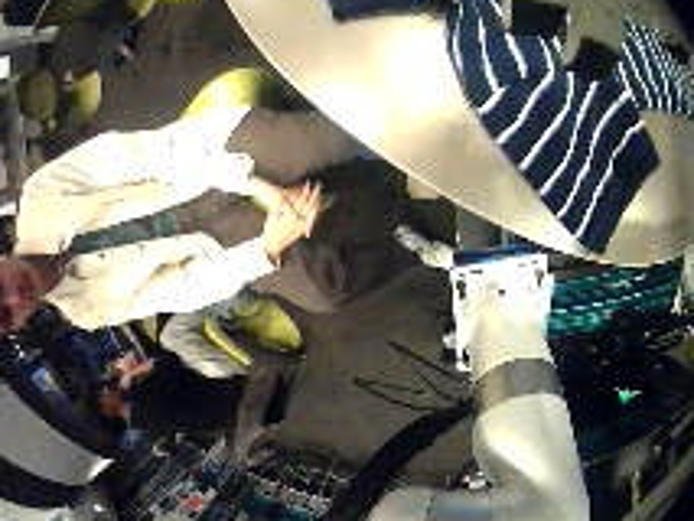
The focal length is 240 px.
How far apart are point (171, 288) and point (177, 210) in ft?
0.68

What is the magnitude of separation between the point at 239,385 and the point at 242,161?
3.464 ft

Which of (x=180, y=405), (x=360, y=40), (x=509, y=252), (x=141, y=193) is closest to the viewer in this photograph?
(x=360, y=40)

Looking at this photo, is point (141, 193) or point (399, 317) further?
point (399, 317)

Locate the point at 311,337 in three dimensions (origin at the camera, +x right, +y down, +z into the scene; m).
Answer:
(-0.224, 0.499, 1.528)

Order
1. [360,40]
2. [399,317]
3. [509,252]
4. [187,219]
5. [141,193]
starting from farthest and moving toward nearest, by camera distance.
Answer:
1. [399,317]
2. [187,219]
3. [141,193]
4. [509,252]
5. [360,40]

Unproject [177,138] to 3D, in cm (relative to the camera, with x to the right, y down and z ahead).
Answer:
(-38.1, -28.4, 43.8)

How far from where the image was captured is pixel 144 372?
888 millimetres

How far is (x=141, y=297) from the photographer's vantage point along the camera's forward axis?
49.4cm

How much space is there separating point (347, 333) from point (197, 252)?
1043 millimetres

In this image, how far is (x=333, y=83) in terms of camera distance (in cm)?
20.2

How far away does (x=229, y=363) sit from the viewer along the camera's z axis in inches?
41.06

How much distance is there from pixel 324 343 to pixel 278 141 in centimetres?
130.3

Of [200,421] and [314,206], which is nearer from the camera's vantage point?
[314,206]

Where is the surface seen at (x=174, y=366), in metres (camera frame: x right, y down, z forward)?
(-0.829, 0.534, 0.958)

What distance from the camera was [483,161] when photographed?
0.650ft

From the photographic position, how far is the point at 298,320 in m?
1.50

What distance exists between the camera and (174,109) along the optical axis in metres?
1.08

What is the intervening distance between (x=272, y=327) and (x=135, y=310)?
0.99m

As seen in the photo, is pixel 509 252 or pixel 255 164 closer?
pixel 509 252

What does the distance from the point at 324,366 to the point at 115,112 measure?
2588 millimetres

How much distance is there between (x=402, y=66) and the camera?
18.1 centimetres

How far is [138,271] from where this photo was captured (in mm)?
469
